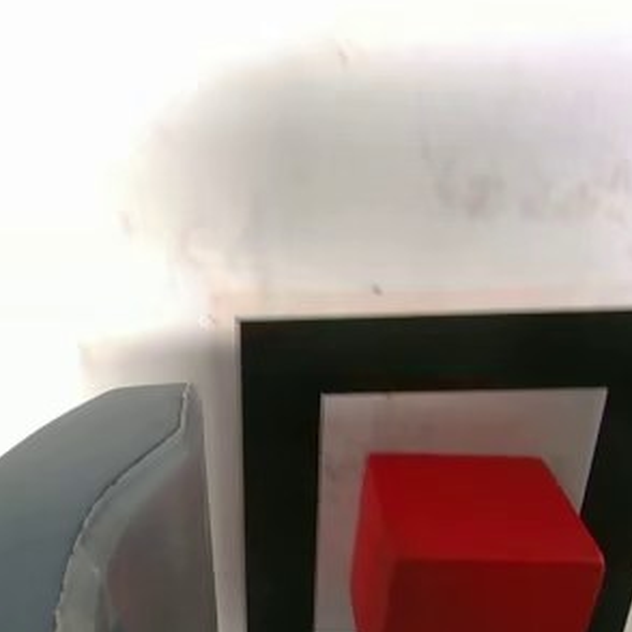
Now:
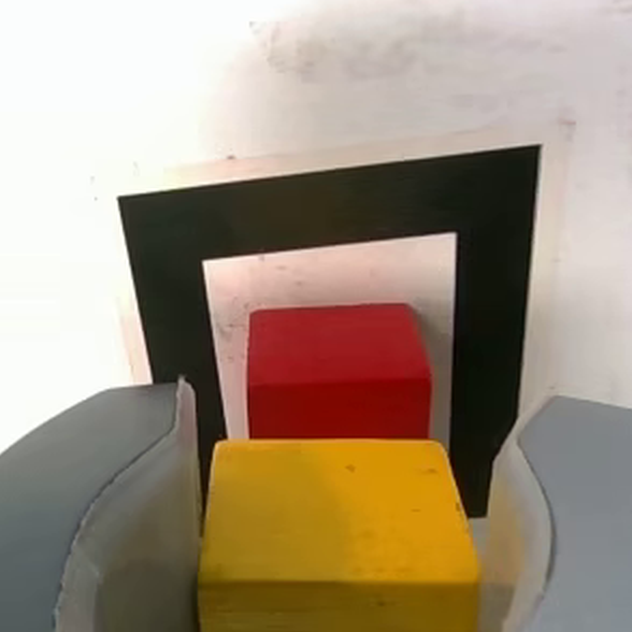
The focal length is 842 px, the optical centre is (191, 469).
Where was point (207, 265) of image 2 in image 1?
[326, 400]
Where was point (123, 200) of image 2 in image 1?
[246, 324]
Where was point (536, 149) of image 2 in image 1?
out of view
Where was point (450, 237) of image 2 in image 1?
[600, 393]
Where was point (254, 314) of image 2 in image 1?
[371, 458]
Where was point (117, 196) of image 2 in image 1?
[238, 319]
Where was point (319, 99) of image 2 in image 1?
[485, 237]
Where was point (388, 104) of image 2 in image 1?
[559, 249]
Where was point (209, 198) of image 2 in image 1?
[343, 331]
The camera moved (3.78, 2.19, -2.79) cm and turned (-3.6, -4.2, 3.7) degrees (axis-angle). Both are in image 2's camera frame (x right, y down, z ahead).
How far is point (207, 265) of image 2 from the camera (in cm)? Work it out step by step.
In image 1: (326, 400)
Lens distortion: small
With the camera's turn undone = (326, 400) rotated by (3.6, 4.2, -3.7) degrees = (385, 334)
Disparity in x = 385 - 207 = 178 px
Pixels from centre = 385 - 191 = 194 px
Depth = (focal length * move right - pixels from centre * move ahead) / disparity = (842 * 3.78 - 194 * (-2.79)) / 178 = (3182.76 - (-541.26)) / 178 = 3724.02 / 178 = 20.9 cm
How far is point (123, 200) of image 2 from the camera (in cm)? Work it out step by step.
In image 1: (246, 324)
Lens distortion: small
With the camera's turn undone = (246, 324) rotated by (3.6, 4.2, -3.7) degrees = (298, 262)
Disparity in x = 298 - 123 = 175 px
Pixels from centre = 298 - 191 = 107 px
Depth = (focal length * move right - pixels from centre * move ahead) / disparity = (842 * 3.78 - 107 * (-2.79)) / 175 = (3182.76 - (-298.53)) / 175 = 3481.29 / 175 = 19.9 cm
